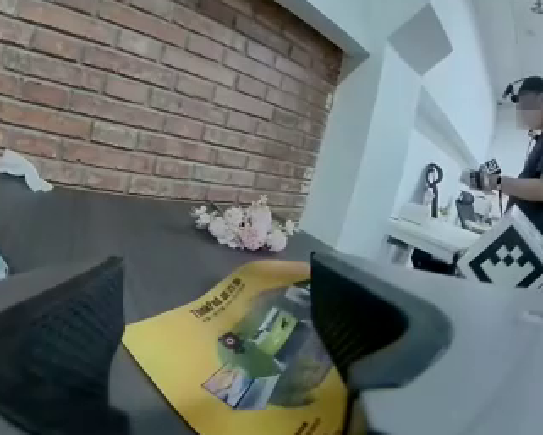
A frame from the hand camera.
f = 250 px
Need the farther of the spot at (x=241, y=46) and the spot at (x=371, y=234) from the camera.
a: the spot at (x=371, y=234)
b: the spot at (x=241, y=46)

a

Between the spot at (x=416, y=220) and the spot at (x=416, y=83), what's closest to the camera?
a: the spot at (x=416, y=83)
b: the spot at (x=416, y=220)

a

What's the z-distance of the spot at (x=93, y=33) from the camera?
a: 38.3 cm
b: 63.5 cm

a

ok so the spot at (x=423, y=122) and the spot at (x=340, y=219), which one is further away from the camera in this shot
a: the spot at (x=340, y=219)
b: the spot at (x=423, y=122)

b

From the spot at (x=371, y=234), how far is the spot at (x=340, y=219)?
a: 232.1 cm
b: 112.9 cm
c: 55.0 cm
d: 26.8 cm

d

